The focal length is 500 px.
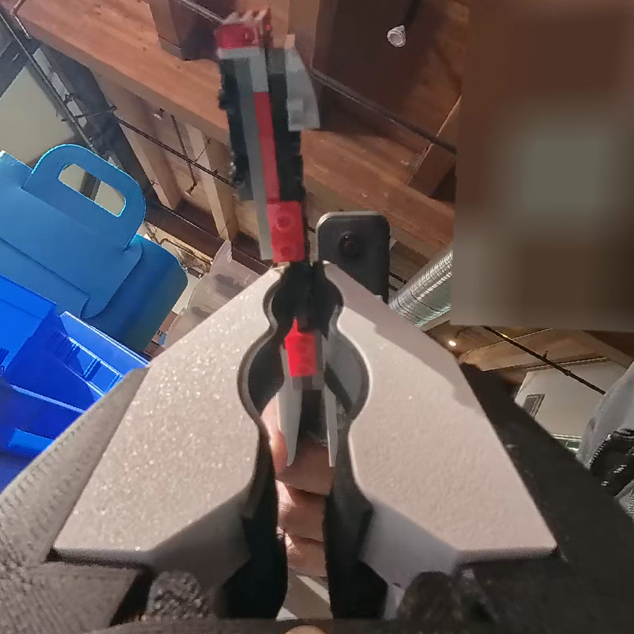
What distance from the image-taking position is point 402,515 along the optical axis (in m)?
0.068

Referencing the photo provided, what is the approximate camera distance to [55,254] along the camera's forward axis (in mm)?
738

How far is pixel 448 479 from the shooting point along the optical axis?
0.074 meters

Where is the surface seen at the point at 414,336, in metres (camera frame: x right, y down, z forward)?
(0.020, 0.004, 0.104)

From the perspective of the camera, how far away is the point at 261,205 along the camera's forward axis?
119 mm

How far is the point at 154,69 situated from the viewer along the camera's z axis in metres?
4.330

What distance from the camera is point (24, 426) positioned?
0.357 m

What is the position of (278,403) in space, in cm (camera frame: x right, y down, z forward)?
(-1.7, 3.8, 21.6)

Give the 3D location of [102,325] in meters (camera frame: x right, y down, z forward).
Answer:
(-0.325, 0.015, 0.749)

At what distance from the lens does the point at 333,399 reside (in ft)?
0.644

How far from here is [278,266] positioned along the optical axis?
5.06 inches

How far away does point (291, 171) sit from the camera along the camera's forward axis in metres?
0.115
